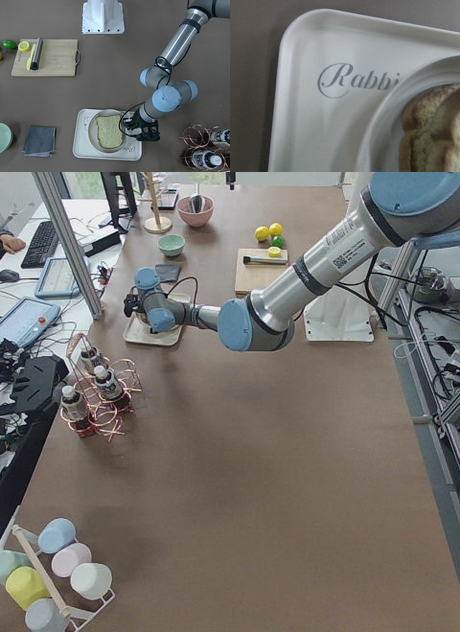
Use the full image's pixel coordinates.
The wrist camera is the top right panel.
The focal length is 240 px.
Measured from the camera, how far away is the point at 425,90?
0.609 ft

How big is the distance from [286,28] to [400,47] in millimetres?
93

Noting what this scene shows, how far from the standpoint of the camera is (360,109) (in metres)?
0.18

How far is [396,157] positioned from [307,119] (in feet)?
0.24

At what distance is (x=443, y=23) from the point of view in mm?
217

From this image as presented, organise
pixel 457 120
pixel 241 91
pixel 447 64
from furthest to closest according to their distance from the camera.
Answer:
pixel 447 64 → pixel 241 91 → pixel 457 120

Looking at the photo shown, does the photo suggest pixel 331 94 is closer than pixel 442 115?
No

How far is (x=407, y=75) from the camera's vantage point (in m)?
0.19

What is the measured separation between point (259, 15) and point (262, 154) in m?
0.10

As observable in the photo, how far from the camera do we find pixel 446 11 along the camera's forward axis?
0.721 feet

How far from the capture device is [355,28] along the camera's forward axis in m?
0.19

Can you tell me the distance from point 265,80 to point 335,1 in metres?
0.08

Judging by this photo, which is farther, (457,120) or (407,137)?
(407,137)

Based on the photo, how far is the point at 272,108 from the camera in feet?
0.55

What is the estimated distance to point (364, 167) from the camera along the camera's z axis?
174 millimetres

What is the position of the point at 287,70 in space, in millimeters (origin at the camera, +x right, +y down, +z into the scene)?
(-41, -11, 169)

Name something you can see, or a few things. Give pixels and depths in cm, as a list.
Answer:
- plate [382, 132]: 18.0 cm
- tray [305, 117]: 17.2 cm

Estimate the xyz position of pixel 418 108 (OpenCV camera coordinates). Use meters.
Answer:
(0.051, 0.016, 0.165)
